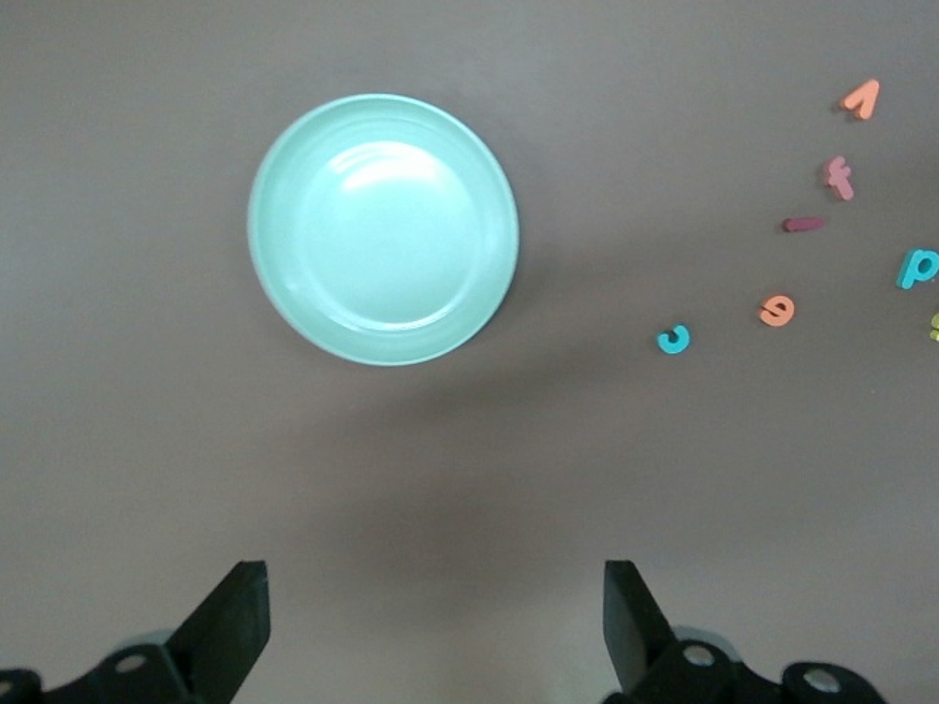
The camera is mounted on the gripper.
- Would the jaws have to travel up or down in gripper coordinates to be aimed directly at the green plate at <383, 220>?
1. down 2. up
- 2.
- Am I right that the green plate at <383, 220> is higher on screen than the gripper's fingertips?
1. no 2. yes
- 2.
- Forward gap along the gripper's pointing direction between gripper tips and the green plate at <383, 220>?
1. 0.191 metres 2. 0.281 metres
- 2.
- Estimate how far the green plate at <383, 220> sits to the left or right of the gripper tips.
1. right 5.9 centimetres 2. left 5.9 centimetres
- 2.
